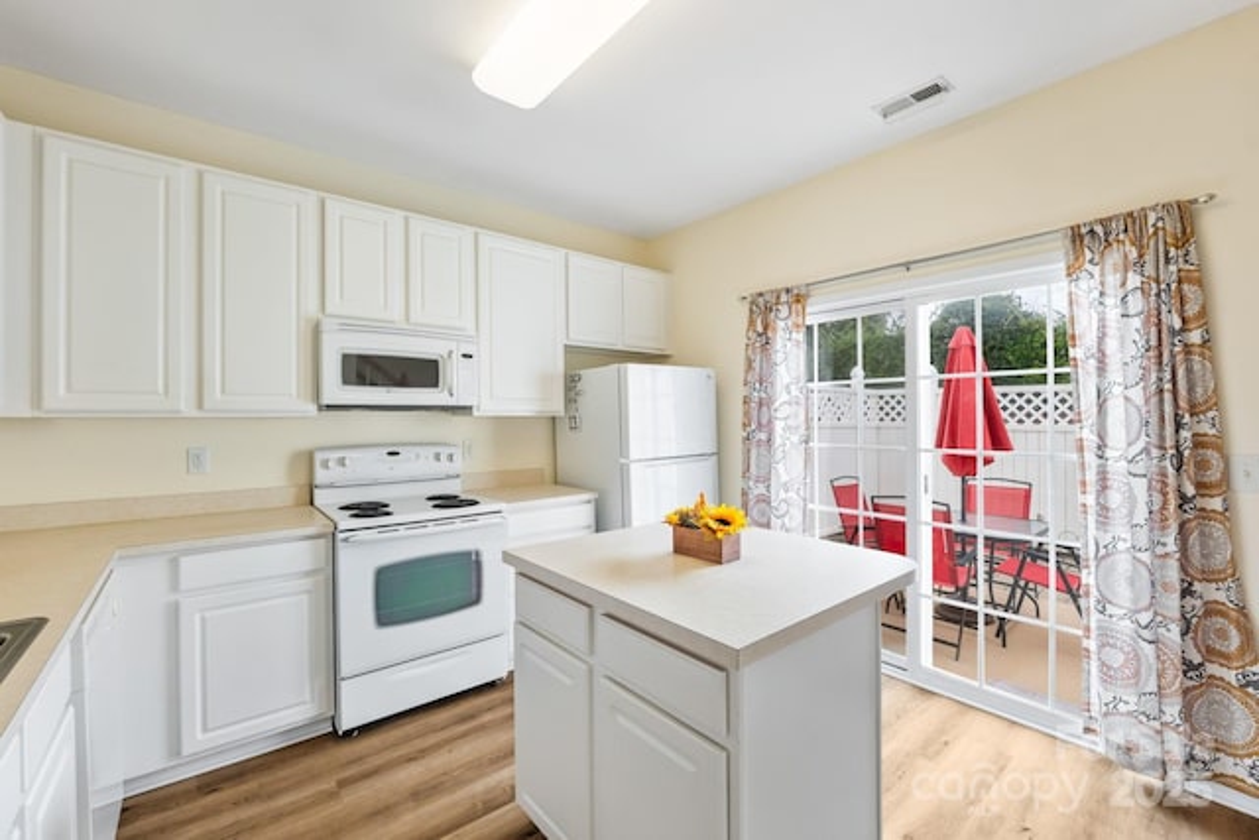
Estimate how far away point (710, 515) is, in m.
1.658
